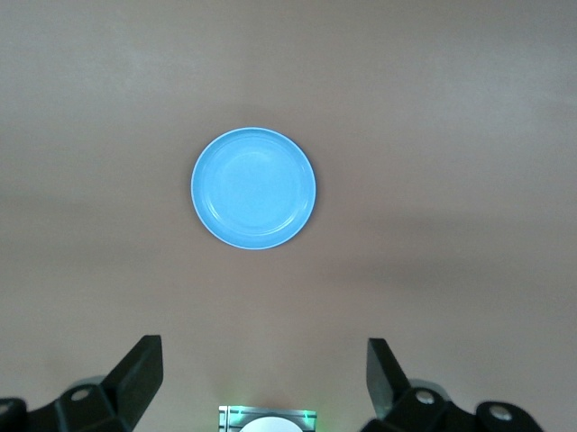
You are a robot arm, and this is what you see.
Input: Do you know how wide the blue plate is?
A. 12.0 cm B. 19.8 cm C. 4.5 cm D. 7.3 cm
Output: B. 19.8 cm
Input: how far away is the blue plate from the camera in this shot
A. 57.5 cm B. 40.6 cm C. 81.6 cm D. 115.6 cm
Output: A. 57.5 cm
